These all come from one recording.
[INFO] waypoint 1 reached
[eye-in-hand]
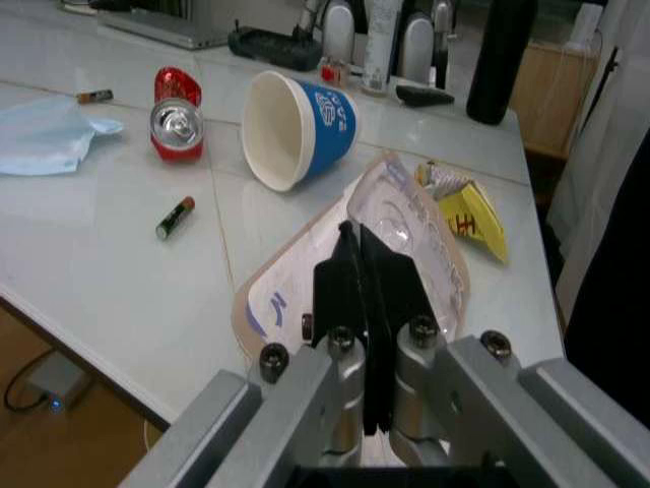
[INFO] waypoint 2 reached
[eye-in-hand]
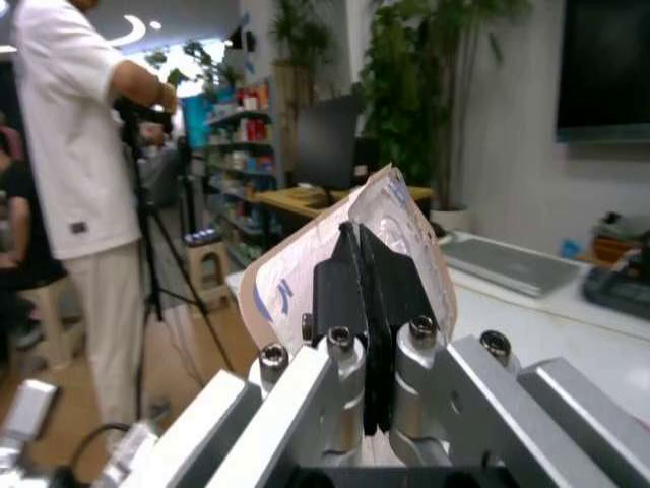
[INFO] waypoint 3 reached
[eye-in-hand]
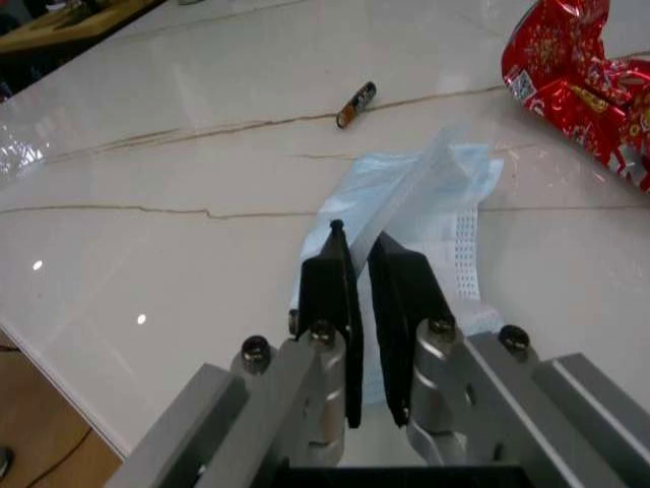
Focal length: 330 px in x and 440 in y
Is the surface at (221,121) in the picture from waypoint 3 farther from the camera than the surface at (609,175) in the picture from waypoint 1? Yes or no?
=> no
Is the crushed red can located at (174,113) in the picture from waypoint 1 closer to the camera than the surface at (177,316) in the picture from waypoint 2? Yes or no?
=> yes
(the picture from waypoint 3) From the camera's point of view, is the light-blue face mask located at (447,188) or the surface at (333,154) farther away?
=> the surface at (333,154)
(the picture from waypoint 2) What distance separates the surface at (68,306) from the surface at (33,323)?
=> 220 mm
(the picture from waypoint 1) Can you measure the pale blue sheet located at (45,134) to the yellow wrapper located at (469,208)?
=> 444 mm
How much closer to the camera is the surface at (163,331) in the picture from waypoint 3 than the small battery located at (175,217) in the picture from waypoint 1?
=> 83 mm
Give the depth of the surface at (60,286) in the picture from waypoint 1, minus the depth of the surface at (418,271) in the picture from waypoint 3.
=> 107 mm
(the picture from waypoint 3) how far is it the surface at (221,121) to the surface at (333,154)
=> 143 mm
